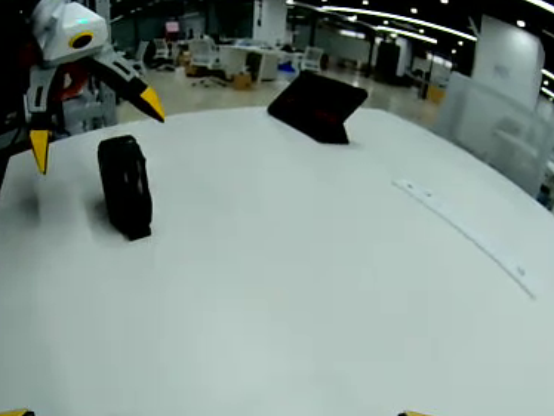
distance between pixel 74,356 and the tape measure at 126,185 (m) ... 0.17
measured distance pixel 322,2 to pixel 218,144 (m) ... 6.21
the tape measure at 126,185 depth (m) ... 0.28
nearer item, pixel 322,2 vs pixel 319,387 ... pixel 319,387
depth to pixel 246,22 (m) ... 5.44
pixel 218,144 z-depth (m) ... 0.48
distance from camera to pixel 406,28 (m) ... 4.96
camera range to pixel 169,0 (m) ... 4.85
